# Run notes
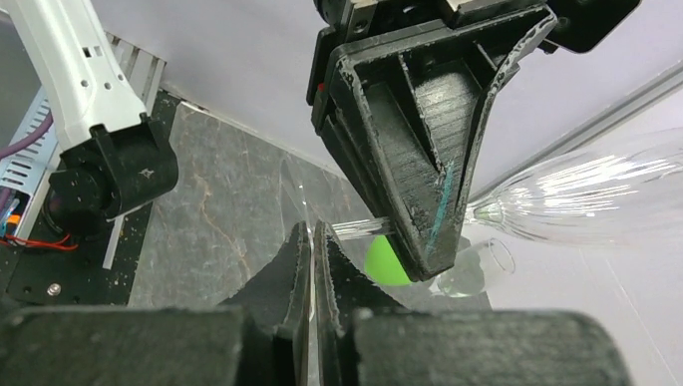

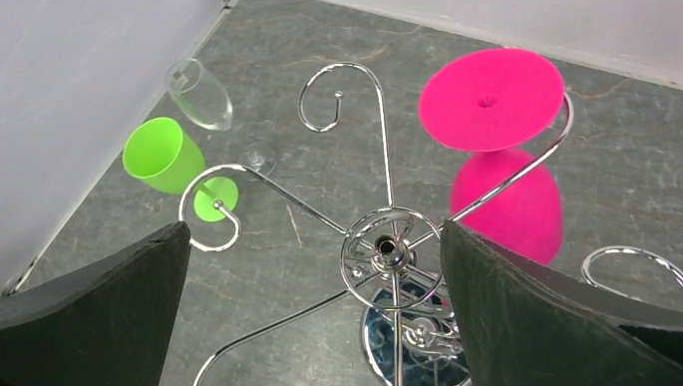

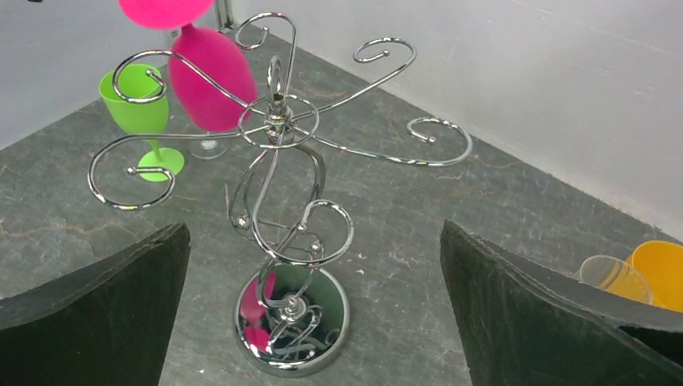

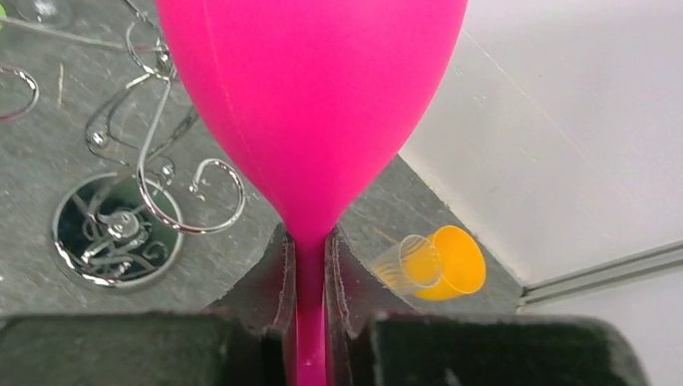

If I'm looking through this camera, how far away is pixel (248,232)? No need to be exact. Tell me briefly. I'd say 582 mm.
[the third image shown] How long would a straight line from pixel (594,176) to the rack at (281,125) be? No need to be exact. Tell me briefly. Straight line: 606 mm.
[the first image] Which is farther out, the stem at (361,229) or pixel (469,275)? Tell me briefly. Looks like pixel (469,275).
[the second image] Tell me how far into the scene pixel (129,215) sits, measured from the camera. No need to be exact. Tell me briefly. It's roughly 681 mm from the lens.
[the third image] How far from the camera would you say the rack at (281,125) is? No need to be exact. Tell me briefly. I'd estimate 292 mm.
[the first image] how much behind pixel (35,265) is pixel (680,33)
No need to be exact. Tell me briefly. I'd say 338 mm.
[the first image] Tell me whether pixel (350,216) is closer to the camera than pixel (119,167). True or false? False
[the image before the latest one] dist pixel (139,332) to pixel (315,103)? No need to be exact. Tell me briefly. About 739 mm apart.
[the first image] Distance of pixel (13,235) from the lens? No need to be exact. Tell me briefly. Roughly 376 mm from the viewpoint.
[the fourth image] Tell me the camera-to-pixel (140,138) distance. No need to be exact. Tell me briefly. It's roughly 557 mm from the lens.
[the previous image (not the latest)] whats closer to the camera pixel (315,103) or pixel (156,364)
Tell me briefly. I'd say pixel (156,364).
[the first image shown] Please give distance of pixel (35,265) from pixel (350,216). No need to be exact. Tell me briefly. Approximately 477 mm.
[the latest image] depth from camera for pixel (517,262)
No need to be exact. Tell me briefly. 835 mm or so.
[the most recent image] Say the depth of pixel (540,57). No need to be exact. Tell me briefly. Maybe 613 mm.
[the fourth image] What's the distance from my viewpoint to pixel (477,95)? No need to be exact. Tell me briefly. Maybe 689 mm.
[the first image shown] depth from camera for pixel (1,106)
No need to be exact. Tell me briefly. 437 mm.
